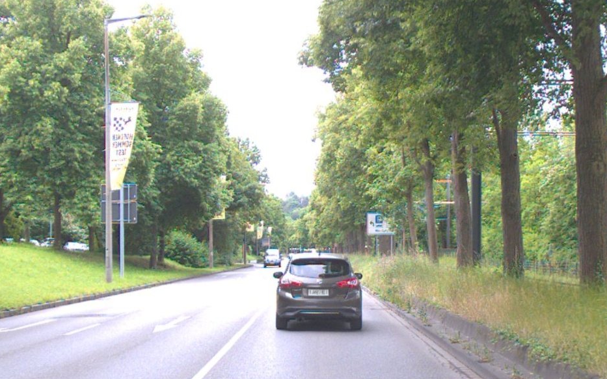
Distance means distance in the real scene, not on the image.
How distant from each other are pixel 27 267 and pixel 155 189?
22615 mm

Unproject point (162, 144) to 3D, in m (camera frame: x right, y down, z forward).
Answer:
(-9.29, -2.81, 69.79)

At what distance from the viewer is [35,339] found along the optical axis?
19.4m

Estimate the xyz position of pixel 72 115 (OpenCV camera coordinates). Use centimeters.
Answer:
(-1265, -385, 5852)

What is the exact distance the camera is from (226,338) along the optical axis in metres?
19.0

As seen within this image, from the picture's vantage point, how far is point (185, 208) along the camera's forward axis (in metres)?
73.7

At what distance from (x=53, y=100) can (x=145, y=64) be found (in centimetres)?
1483

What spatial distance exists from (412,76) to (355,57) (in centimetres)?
189

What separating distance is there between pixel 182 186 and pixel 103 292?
110 ft

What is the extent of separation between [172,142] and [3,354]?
53695mm

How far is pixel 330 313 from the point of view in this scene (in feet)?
66.3

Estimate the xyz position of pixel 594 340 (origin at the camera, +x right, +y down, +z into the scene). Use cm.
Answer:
(301, 148, 1068)

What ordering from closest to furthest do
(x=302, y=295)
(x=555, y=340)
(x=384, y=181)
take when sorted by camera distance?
(x=555, y=340) → (x=302, y=295) → (x=384, y=181)

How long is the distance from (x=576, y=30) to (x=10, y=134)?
1803 inches

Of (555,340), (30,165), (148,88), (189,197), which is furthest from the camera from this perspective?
(189,197)

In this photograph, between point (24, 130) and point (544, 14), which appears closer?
point (544, 14)

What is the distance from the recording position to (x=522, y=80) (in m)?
18.9

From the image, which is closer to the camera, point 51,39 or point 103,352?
point 103,352

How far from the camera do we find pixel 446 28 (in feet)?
72.4

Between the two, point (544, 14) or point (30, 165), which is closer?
point (544, 14)

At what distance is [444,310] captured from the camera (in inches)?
864

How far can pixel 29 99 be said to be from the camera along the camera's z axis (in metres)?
57.1

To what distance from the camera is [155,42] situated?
2761 inches
